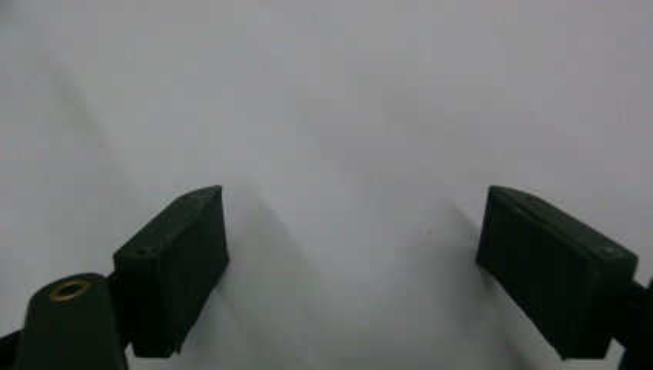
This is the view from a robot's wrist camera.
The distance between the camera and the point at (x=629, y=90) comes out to 132 mm.
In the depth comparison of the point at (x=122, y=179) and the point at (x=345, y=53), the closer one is the point at (x=122, y=179).
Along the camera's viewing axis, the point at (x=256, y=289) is 97 mm out.
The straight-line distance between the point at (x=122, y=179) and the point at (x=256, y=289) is 62 mm.
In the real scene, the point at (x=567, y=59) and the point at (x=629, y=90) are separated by 25 mm, point to point.
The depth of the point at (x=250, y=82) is 135 mm.
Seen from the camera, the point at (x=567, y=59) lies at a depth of 141 mm.
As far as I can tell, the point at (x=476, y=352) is 89 mm from the camera.
